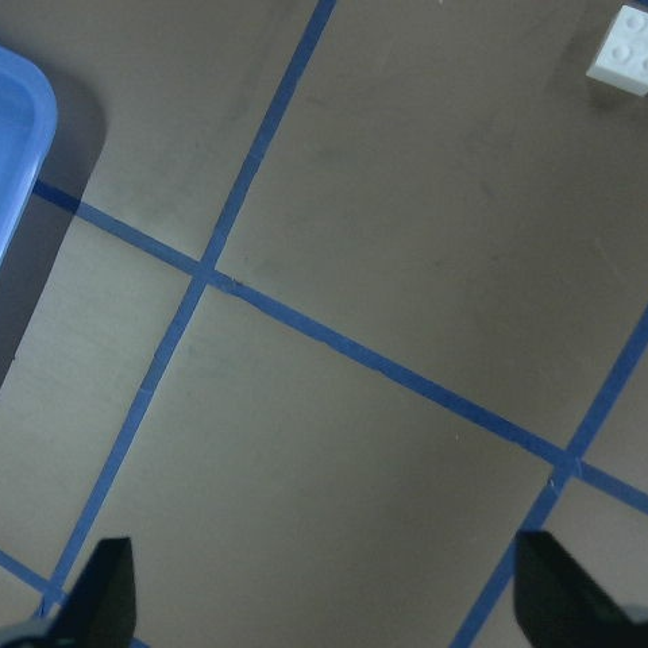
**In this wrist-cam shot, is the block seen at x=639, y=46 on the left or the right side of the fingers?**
right

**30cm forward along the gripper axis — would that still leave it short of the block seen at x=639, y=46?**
no

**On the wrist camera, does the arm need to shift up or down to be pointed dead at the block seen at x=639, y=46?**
up

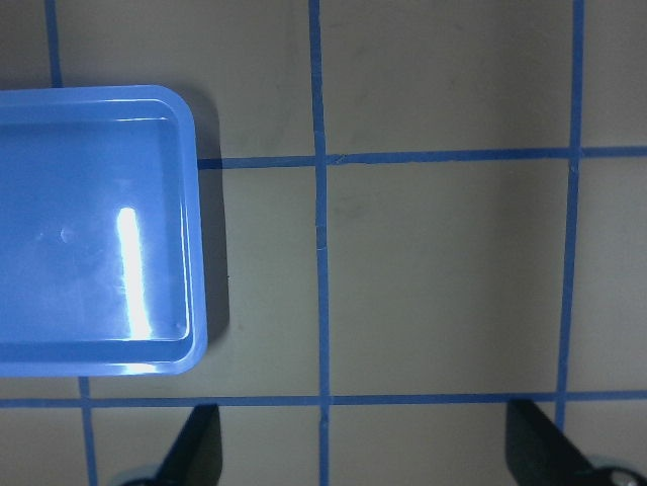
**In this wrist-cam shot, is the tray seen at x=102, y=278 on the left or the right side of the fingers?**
left

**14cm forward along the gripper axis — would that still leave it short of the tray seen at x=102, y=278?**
yes

